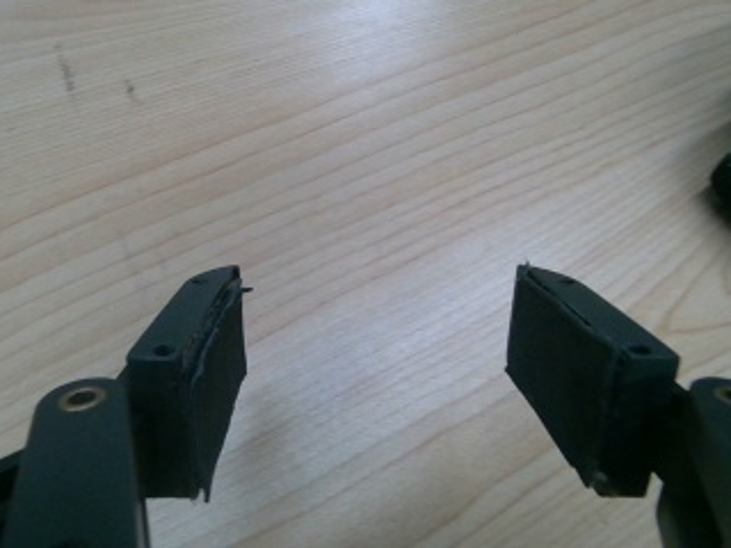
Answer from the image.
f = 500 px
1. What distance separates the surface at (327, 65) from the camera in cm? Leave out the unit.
20.1
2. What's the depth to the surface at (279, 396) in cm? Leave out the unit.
13.7
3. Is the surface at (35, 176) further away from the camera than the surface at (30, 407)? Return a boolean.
True
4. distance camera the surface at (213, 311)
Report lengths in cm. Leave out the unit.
8.1
